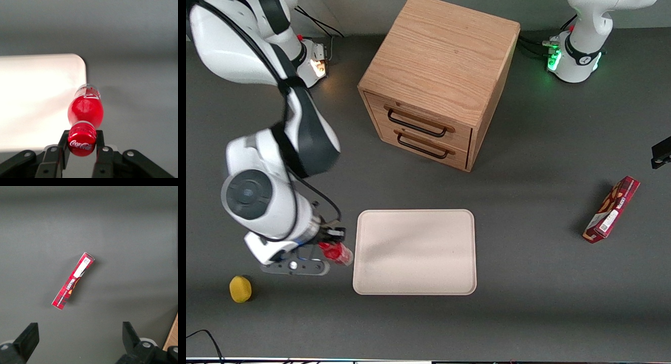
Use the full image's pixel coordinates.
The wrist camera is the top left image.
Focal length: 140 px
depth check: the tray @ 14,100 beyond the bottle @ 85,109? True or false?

true

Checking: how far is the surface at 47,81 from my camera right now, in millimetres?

around 391 millimetres

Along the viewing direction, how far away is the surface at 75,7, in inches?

around 14.7 inches

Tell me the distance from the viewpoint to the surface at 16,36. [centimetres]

around 37.9 centimetres

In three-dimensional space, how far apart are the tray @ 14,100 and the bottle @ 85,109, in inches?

around 12.0 inches

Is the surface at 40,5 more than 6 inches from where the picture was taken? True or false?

true

